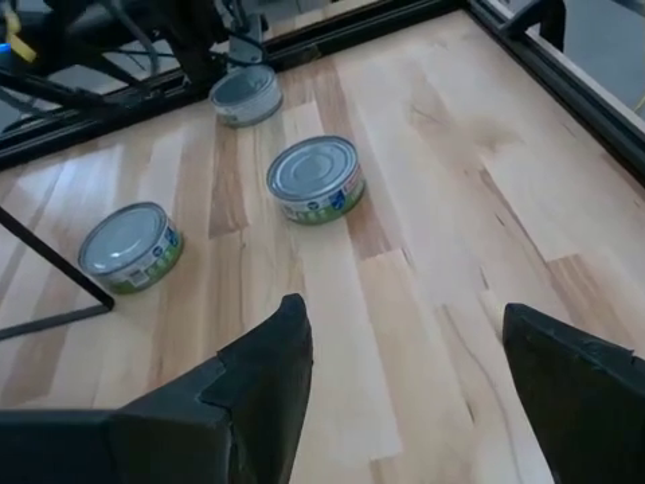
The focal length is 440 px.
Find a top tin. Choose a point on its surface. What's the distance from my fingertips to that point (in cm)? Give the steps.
Where the fingertips would meet: pixel (413, 320), depth ≈ 10.9 cm
Top tin: pixel (313, 167), depth ≈ 39.2 cm
Ahead = object depth − fingertip depth = 39.2 − 10.9 = 28.3 cm
Right of the fingertips ≈ -6.2 cm
Down from the fingertips ≈ -8.9 cm
Distance = √(ahead² + right² + down²) = √(28.3² + (-6.2)² + (-8.9)²) = 30.3 cm
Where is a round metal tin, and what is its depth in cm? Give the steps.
Pixel: (245, 93)
Opposite edges: (217, 110), (275, 81)
Apparent span = √((275 − 217)² + (110 − 81)²) = 65 px
Actual span ≈ 8.0 cm
Distance from the camera = focal length × actual span ÷ apparent span = 440 × 8.0 ÷ 65 = 54.2 cm
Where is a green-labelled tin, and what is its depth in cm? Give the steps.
Pixel: (131, 249)
Opposite edges: (96, 278), (168, 218)
Apparent span = √((168 − 96)² + (278 − 218)²) = 94 px
Actual span ≈ 7.9 cm
Distance from the camera = focal length × actual span ÷ apparent span = 440 × 7.9 ÷ 94 = 37.0 cm
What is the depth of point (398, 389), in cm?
27.6
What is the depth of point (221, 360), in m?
0.074
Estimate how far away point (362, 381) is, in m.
0.285
